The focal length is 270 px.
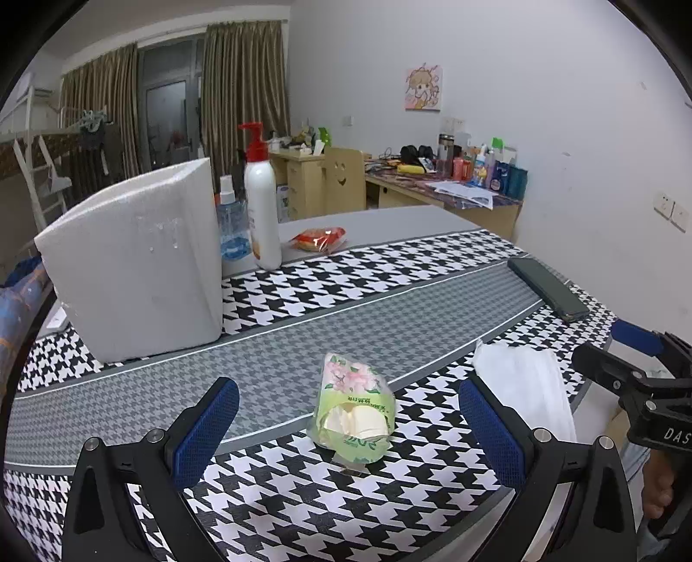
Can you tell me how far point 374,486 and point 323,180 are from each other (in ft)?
4.797

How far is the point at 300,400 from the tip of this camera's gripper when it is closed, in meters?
0.087

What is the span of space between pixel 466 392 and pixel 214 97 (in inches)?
153.14

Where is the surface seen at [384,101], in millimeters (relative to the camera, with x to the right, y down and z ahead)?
(253, -1397, 1473)

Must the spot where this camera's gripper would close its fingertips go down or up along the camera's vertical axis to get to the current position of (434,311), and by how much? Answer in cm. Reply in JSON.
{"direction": "up", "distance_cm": 2.2}

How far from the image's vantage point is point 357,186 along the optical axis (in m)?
1.069

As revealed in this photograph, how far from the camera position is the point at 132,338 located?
0.646 feet

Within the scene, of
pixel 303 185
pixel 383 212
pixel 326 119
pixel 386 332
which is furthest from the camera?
pixel 326 119

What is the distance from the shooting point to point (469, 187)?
3.059 ft

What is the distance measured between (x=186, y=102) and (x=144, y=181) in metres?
3.735

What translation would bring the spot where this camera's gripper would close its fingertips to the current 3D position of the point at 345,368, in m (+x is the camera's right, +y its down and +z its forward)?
(-0.002, 0.017, 0.069)

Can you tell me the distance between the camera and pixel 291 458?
15.8 centimetres

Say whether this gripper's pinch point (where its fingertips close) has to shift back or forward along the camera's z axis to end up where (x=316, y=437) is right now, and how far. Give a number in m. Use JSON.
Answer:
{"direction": "forward", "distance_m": 0.021}

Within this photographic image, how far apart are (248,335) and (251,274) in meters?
0.120

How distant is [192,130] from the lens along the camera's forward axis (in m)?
2.584

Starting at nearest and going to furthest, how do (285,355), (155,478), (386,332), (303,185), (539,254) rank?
(155,478) < (285,355) < (386,332) < (539,254) < (303,185)

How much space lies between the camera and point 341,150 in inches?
41.69

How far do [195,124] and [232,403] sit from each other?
156.58 inches

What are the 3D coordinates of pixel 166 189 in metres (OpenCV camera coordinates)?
(-0.130, -0.080, 0.146)

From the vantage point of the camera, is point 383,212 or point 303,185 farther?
point 303,185

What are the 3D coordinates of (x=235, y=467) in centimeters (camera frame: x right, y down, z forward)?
(-7.8, 11.5, 14.6)

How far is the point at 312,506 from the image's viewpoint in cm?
13.0

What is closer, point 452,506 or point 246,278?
point 452,506

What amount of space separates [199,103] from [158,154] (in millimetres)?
892

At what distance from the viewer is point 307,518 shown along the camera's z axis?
0.123 meters

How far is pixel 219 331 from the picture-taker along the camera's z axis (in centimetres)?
24.3

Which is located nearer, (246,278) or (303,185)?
(246,278)
